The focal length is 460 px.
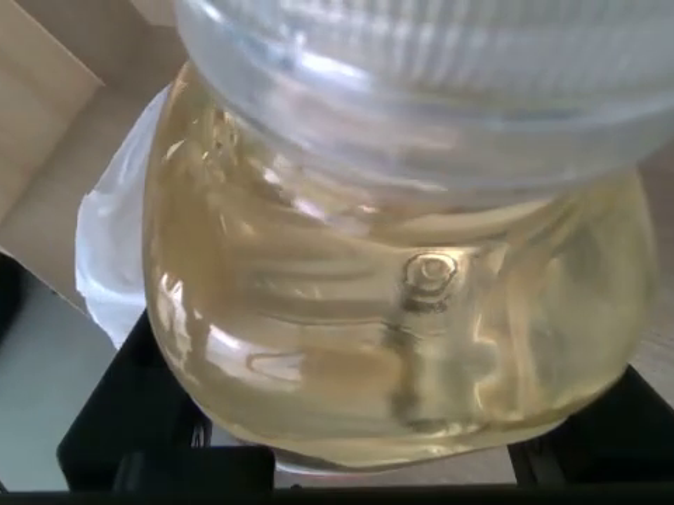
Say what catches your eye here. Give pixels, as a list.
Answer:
- bottle (400, 310)

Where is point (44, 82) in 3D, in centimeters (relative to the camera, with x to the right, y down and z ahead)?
(-49.7, -29.0, 73.3)

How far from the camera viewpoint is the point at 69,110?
0.781 metres

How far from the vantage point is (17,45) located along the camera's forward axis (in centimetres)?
68.5

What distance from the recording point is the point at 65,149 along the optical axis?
2.556ft

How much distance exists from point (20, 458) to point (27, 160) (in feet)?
3.987

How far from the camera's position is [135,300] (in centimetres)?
44.9

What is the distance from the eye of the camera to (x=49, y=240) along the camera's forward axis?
0.675 meters

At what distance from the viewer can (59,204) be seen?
70.8cm

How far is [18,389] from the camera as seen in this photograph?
5.201 feet

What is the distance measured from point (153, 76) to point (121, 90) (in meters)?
0.072

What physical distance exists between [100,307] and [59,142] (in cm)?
48.4

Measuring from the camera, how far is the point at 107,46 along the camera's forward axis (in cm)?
77.7

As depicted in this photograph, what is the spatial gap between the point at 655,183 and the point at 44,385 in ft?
6.006

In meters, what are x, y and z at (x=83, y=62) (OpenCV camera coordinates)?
(-0.440, -0.331, 0.755)

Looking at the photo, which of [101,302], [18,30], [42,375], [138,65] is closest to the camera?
[101,302]

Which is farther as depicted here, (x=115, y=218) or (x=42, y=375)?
(x=42, y=375)

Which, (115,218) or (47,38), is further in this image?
(47,38)
